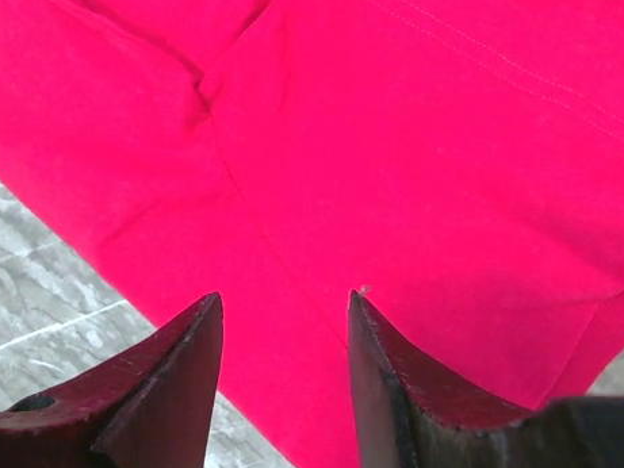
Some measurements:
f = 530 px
(1) distance from camera to point (251, 121)?
Solution: 22.9 centimeters
(2) Determine whether point (133, 349) is positioned at a distance of less than 20 centimeters from the camera.
Solution: yes
(3) What distance is there between point (612, 4) and point (133, 349)?
Solution: 21.3 centimeters
(4) Estimate the camera's range to point (372, 100).
Solution: 22.0 centimeters
(5) Checking: how far is point (531, 88) from point (251, 121)?
Solution: 11.5 centimeters
(6) I want to know how far point (531, 88) is from the camera.
Solution: 21.3 centimeters
